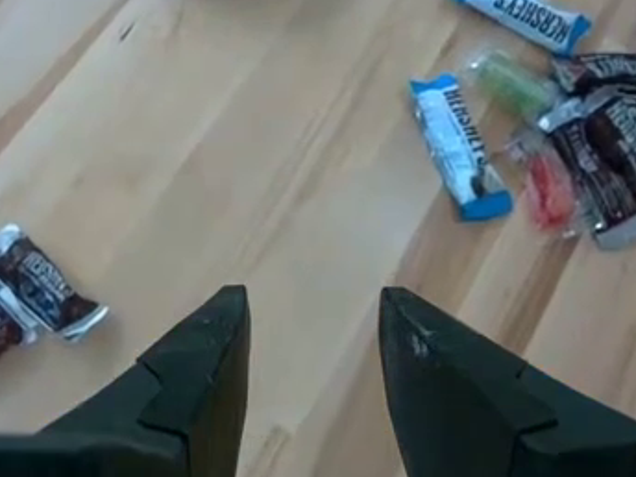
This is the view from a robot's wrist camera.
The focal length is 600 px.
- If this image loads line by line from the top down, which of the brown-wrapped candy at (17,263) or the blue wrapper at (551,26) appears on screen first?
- the blue wrapper
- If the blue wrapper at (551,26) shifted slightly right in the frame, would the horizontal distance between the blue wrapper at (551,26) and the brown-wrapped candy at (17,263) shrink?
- no
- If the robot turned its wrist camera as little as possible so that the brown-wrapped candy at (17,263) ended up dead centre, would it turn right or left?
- left
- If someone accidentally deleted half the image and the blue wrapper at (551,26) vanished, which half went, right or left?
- right
